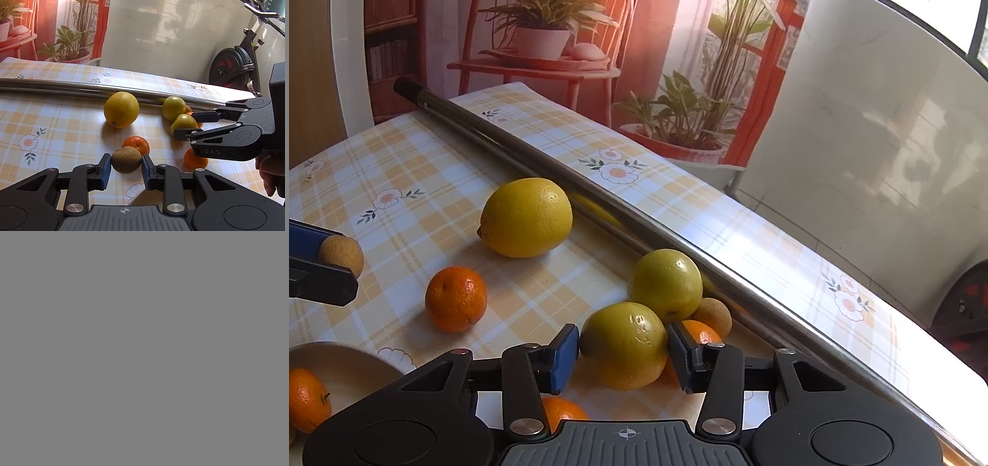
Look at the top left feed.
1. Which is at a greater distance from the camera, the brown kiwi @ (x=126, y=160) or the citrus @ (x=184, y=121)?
the citrus
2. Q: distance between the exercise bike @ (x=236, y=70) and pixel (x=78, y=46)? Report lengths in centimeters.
110.1 centimeters
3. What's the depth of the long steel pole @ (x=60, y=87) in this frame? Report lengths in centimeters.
29.2 centimeters
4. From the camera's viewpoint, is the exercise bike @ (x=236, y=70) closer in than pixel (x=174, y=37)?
yes
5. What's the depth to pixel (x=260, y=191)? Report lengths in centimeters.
24.7 centimeters
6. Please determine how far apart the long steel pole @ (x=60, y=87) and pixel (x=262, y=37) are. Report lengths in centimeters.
163.6 centimeters
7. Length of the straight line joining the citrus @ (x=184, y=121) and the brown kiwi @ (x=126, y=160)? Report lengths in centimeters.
16.0 centimeters
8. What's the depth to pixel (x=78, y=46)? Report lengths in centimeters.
92.2 centimeters
